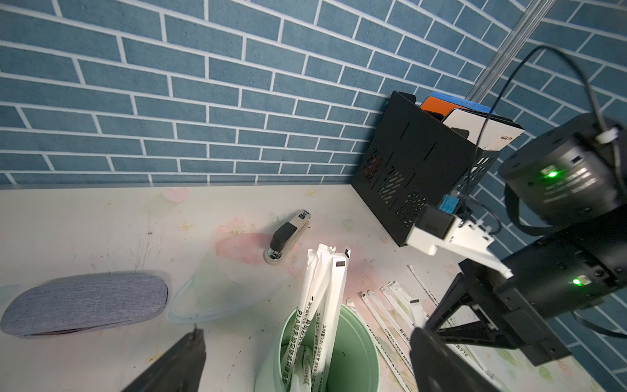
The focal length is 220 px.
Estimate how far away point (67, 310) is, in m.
0.270
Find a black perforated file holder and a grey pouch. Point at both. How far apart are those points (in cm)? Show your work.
Black perforated file holder: at (416, 157), depth: about 51.4 cm
Grey pouch: at (96, 301), depth: about 28.5 cm
Offset in the image plane: about 57.7 cm
Depth offset = 51.4 - 28.5 = 22.9 cm
Total distance = sqrt(offset in the image plane^2 + depth offset^2) = sqrt(57.7^2 + 22.9^2) = 62.1 cm
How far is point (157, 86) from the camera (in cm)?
39.0
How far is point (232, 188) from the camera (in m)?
0.538
